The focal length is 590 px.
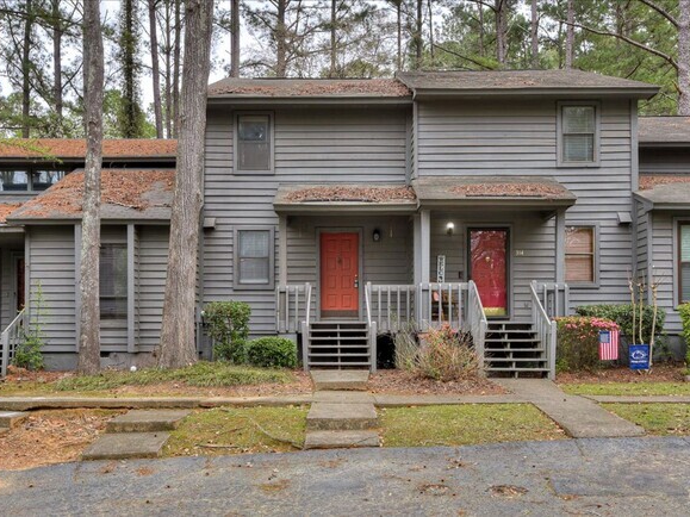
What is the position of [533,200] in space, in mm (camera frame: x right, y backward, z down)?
(3521, -11094, -1081)

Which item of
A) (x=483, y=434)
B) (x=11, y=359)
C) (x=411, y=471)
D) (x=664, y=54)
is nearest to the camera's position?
(x=411, y=471)

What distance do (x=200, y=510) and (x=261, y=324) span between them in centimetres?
842

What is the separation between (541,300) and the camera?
11.9 meters

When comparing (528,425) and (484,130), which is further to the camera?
(484,130)

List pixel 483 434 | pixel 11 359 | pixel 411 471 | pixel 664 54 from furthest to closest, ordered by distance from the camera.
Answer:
pixel 664 54 → pixel 11 359 → pixel 483 434 → pixel 411 471

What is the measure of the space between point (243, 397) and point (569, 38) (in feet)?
66.8

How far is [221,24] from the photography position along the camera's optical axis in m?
22.9

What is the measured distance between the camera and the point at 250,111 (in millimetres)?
13079

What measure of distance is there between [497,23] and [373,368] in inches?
701

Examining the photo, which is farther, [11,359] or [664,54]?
[664,54]

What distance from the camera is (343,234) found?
516 inches

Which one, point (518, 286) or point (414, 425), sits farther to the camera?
point (518, 286)

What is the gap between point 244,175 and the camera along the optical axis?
1303cm

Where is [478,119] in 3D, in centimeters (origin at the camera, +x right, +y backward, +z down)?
(287, -1274, -299)

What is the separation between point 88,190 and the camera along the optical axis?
33.6 feet

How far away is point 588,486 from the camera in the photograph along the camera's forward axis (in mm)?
4776

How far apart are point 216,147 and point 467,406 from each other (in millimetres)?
8365

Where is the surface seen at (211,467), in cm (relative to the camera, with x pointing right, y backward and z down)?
(-122, -537, 191)

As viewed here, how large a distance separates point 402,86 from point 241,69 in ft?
36.9

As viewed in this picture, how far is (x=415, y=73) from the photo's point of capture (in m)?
14.5

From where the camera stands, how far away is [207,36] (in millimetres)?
11149

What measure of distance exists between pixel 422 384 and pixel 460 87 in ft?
21.8
